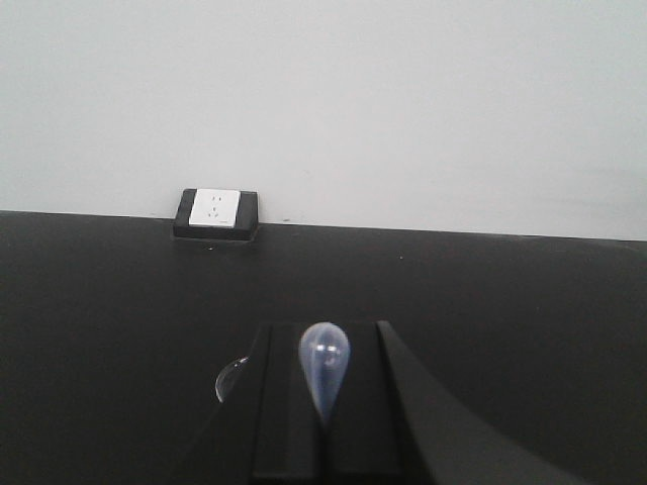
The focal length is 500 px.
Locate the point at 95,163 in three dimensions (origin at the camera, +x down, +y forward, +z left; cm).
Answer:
(-12.3, 97.7, 44.2)

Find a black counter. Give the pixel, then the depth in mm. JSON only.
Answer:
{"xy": [505, 323], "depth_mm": 697}

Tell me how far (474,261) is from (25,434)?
68.8cm

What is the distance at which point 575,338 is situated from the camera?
2.202ft

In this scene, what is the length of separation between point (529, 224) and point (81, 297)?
798 millimetres

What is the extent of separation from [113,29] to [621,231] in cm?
100.8

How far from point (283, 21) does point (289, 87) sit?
0.356ft

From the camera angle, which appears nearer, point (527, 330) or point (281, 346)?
point (281, 346)

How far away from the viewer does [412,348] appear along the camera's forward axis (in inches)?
25.29

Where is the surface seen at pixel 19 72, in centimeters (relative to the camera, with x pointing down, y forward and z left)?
(-28.2, 91.5, 55.2)

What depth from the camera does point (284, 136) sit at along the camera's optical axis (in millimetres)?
933

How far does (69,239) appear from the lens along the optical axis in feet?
3.010

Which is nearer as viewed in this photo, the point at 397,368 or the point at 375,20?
the point at 397,368

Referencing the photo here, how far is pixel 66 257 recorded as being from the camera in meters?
0.854

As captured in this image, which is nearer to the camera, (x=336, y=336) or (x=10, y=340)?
(x=336, y=336)

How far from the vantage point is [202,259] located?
858mm

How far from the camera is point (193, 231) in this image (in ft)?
3.053

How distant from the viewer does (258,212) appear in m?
1.001
